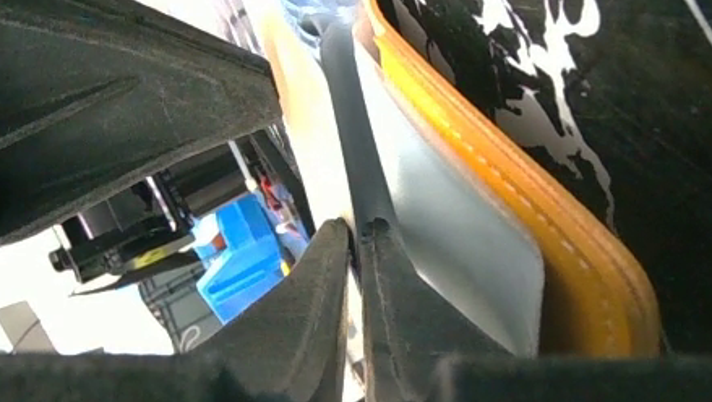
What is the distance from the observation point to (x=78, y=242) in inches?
17.23

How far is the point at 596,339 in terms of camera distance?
8.7 centimetres

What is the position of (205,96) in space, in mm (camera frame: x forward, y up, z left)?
(168, 25, 36)

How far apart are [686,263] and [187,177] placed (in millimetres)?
429

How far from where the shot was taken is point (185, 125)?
172 millimetres

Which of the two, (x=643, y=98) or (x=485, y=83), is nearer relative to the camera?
(x=643, y=98)

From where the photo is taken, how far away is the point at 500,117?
0.102 metres

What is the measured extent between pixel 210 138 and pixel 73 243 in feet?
0.984

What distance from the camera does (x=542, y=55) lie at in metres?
0.082

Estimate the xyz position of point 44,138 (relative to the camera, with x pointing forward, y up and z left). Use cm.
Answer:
(16.7, 1.5, 7.4)

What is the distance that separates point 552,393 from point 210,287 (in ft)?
2.914

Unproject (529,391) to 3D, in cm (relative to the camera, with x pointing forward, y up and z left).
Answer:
(3.3, -0.9, -0.8)

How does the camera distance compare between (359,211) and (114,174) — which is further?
(114,174)

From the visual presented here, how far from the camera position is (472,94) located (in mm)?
106

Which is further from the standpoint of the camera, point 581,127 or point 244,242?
point 244,242

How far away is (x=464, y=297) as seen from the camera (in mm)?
114

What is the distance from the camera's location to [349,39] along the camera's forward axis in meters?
0.121

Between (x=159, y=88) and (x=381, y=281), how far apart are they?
0.087 metres

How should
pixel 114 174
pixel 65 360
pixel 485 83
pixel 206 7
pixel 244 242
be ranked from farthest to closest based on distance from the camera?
pixel 244 242
pixel 206 7
pixel 114 174
pixel 485 83
pixel 65 360

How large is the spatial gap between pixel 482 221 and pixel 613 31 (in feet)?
0.119

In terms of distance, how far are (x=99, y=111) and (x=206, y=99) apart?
0.082ft

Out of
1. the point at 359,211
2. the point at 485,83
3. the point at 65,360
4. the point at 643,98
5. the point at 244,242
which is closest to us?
the point at 65,360

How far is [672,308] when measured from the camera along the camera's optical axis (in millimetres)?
86
